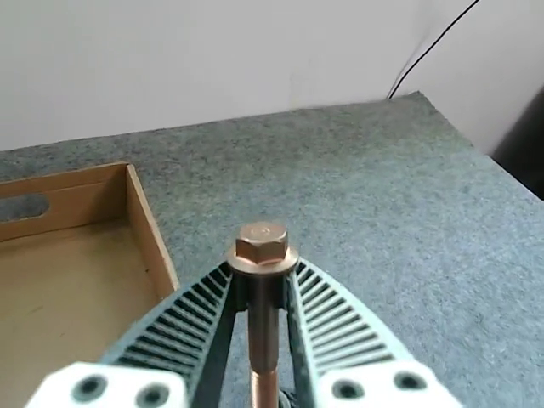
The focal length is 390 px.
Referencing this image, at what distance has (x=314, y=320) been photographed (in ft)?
0.297

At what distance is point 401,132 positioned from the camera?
0.596 m

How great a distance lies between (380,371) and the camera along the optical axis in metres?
0.072

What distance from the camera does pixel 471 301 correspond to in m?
0.402

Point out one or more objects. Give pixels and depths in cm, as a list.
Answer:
- copper bolt (261, 246): 10.8 cm

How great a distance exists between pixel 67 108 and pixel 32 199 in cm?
10.1

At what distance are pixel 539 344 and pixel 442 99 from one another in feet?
1.682

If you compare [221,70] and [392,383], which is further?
[221,70]

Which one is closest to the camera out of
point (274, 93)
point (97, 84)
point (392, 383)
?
point (392, 383)

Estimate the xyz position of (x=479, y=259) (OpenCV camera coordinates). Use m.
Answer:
(0.248, 0.071, 0.447)

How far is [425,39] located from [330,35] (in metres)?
0.201

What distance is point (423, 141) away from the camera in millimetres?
595

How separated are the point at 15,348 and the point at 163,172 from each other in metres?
0.201

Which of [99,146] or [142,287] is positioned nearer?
[142,287]

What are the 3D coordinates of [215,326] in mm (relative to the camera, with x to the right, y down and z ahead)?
(-12, 31, 92)

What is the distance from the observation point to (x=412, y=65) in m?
0.636

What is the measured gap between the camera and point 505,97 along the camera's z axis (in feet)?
2.905

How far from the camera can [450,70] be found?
0.704m
